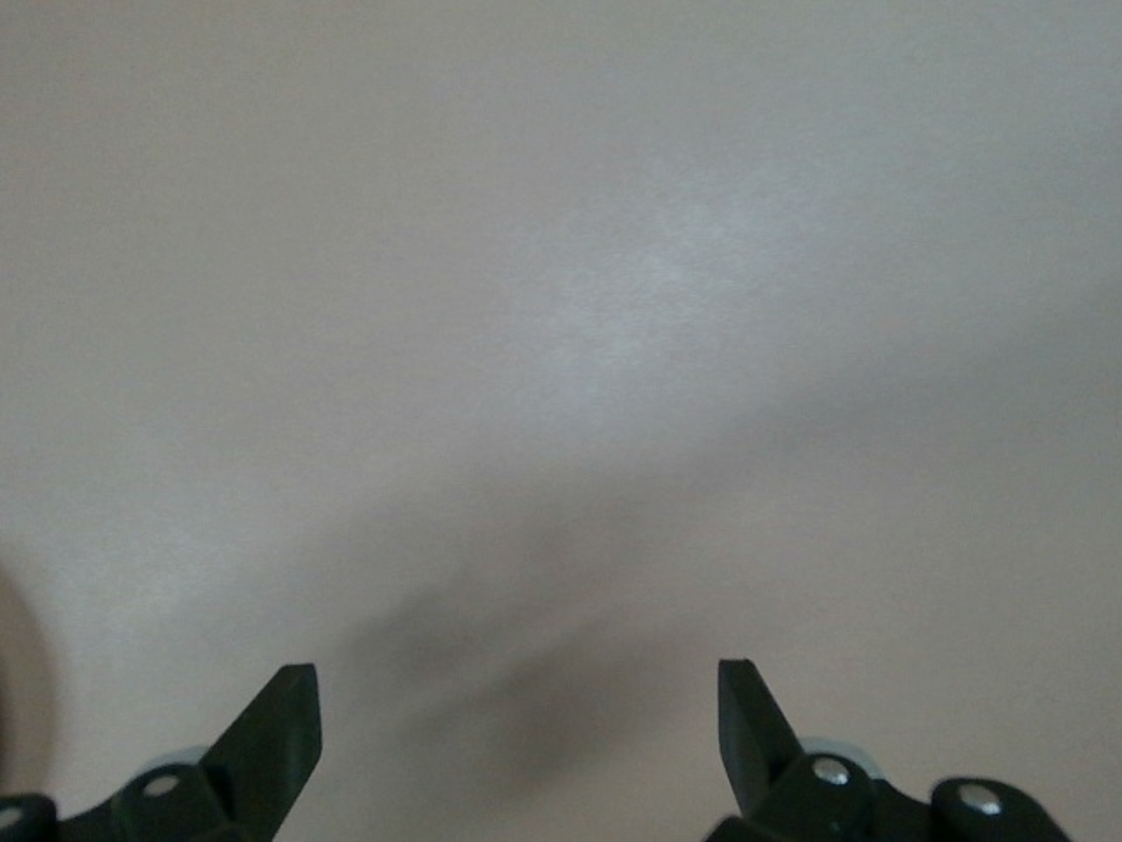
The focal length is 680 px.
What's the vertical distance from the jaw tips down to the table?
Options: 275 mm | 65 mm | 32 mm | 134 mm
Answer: 134 mm
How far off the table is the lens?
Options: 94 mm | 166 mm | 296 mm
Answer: 296 mm
